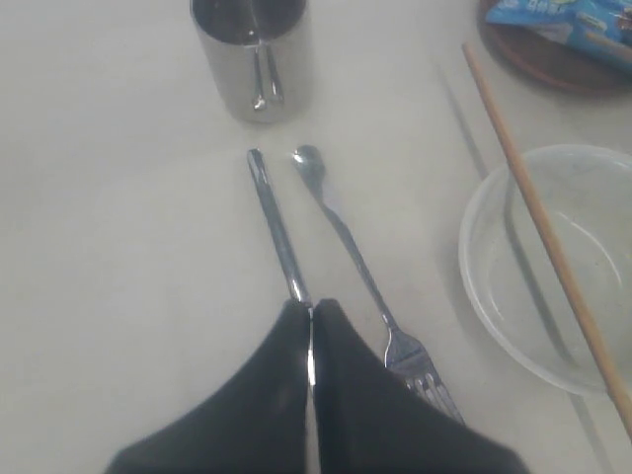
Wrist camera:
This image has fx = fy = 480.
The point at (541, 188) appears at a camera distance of 277 mm.
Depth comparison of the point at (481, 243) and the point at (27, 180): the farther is the point at (27, 180).
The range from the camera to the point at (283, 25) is 310 mm.
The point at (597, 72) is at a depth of 342 mm.
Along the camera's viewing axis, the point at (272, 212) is 312 mm out.
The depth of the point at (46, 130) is 350 mm.
